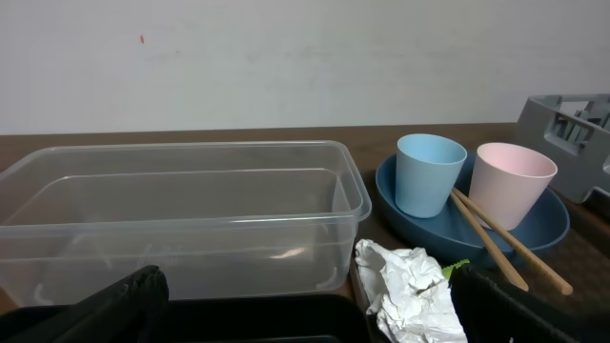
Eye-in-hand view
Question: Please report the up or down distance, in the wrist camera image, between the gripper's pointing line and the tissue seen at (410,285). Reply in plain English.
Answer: Aligning the fingers with the tissue seen at (410,285), as seen in the wrist camera, takes a vertical move of 0.117 meters down.

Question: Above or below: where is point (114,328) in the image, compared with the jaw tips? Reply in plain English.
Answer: Point (114,328) appears below the jaw tips in the image.

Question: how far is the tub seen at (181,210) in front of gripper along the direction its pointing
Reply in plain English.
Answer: Depth-wise, along the approach, the tub seen at (181,210) lies in front of the fingers by 0.233 meters.

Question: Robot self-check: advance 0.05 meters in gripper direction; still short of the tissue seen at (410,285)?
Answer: yes

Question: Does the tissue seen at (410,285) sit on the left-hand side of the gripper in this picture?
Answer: no

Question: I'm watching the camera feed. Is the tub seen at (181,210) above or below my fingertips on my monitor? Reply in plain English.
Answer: The tub seen at (181,210) appears above the fingertips in the picture.

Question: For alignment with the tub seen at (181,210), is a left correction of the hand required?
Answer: yes

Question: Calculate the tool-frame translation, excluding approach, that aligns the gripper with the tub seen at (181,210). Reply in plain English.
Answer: To center the tub seen at (181,210) on the tool axis, the gripper moves 0.146 meters left and 0.126 meters down.

